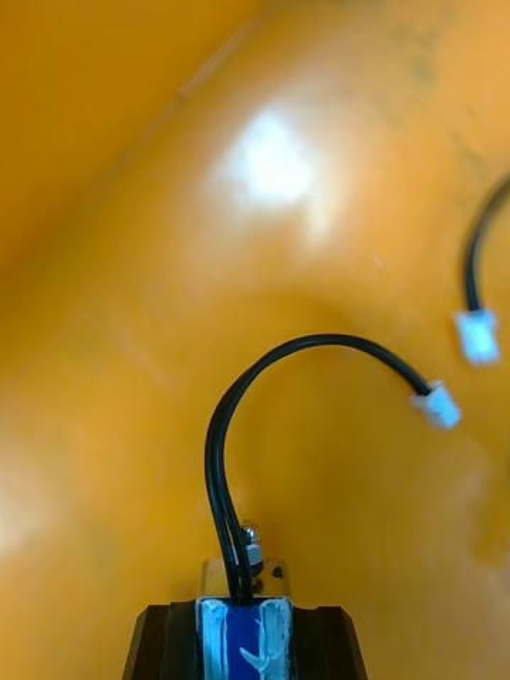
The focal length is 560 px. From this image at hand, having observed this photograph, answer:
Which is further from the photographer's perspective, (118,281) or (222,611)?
(118,281)

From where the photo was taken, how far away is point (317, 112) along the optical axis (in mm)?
106

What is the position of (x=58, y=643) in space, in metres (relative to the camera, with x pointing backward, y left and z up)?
(-0.121, 0.044, -0.068)

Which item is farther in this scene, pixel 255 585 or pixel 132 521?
pixel 132 521

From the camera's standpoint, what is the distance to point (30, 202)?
0.322 ft

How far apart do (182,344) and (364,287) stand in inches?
1.48

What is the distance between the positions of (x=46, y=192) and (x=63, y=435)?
4.9 centimetres

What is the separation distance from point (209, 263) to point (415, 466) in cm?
5.8

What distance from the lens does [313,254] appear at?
0.109 metres

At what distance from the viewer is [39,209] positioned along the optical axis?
10.2 cm

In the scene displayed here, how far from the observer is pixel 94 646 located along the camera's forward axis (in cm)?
12.1

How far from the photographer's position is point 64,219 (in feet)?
0.360

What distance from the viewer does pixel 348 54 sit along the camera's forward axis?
10.5 centimetres

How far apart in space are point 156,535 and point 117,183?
0.238ft

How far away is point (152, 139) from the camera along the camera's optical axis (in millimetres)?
108

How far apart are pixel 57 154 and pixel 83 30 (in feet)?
0.073

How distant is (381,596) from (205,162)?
3.79 inches

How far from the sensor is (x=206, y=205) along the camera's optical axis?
0.357 ft

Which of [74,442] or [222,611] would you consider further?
[74,442]

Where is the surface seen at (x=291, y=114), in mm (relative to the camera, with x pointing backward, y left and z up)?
(-106, -7, 42)

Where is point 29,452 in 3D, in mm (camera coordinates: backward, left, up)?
(-116, 48, -24)
